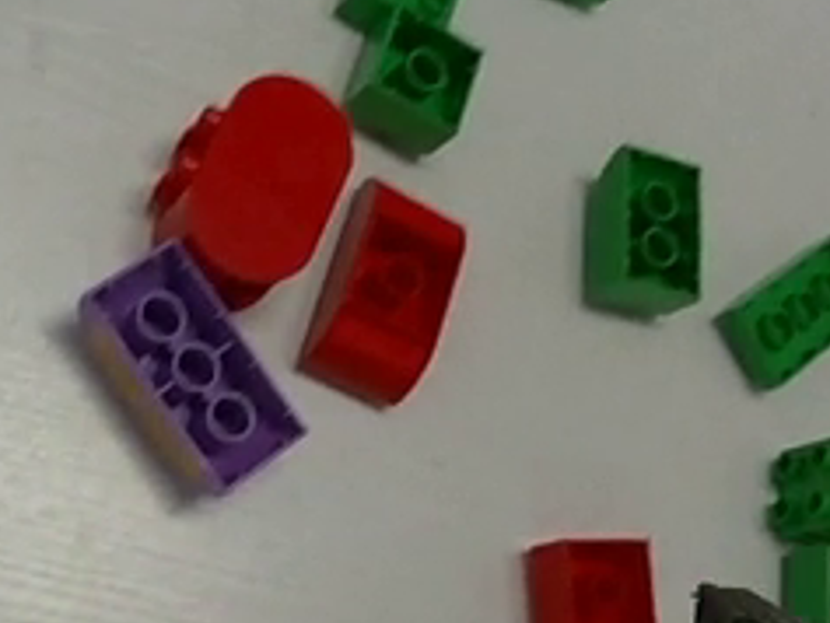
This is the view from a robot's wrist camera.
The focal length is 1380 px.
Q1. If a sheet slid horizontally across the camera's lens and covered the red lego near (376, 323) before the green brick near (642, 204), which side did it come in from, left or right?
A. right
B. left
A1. B

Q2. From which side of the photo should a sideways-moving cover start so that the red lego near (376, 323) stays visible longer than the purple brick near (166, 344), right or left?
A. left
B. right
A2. A

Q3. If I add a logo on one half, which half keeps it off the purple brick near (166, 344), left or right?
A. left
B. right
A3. B

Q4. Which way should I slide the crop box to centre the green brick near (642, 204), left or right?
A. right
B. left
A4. A

